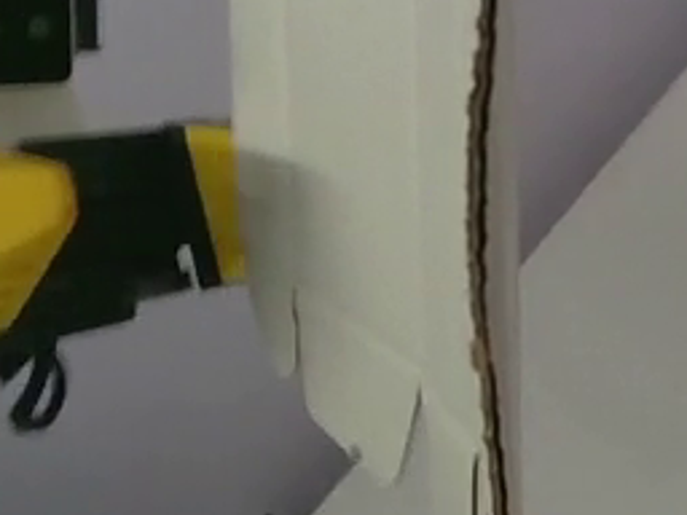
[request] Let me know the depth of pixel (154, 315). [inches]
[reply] Roughly 31.8 in
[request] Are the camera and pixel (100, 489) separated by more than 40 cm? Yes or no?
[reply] Yes
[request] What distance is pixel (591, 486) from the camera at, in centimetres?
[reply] Roughly 54.3 cm
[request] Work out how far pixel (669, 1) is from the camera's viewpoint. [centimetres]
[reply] Roughly 80.4 cm
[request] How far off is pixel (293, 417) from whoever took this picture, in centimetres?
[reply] Roughly 84.3 cm
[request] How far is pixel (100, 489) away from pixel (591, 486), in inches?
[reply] Roughly 17.2 in
